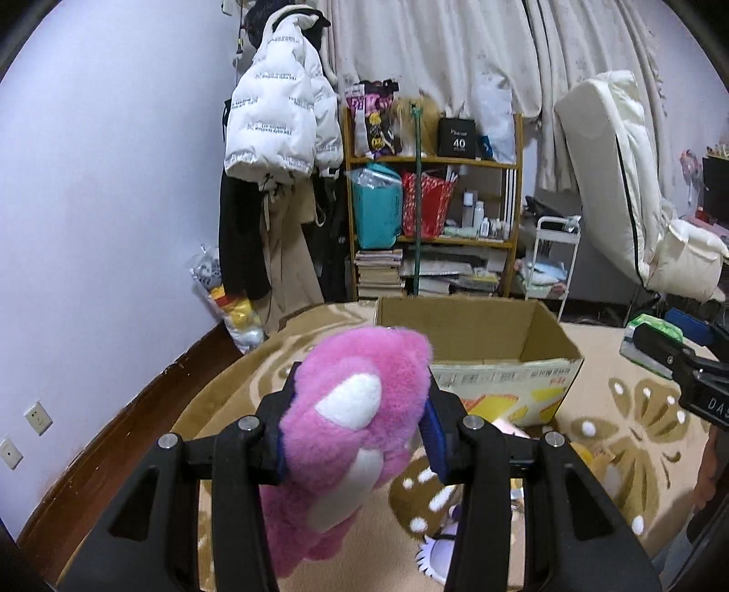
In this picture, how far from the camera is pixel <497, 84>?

Somewhere near 807 millimetres.

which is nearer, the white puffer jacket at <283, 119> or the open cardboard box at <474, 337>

It's the open cardboard box.

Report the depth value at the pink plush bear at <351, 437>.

I'd estimate 70 millimetres.

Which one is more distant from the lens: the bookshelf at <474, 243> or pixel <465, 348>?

The farther one is the bookshelf at <474, 243>.

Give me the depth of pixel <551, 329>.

About 313 millimetres from the camera.

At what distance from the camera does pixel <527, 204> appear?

Estimated at 942 millimetres.

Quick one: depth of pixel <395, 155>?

Around 1012 millimetres.

